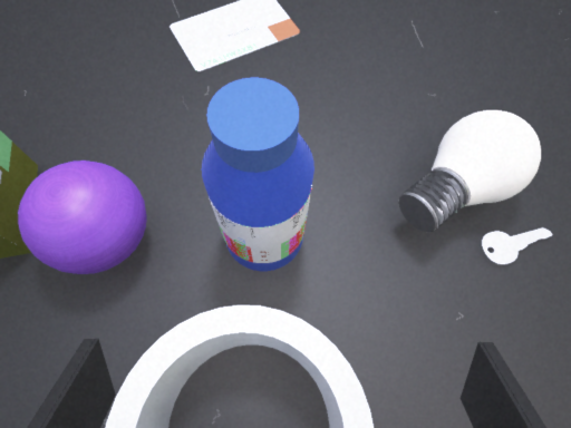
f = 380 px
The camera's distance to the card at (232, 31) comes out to 28.7 cm.
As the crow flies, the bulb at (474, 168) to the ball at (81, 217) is 18.8 cm.
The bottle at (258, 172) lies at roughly 12.9 cm from the camera.
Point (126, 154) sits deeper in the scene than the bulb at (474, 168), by 4.9 cm.
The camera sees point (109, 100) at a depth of 25.8 cm.
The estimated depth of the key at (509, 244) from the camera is 21.6 cm.
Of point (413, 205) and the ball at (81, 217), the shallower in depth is the ball at (81, 217).
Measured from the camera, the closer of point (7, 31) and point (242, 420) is point (242, 420).
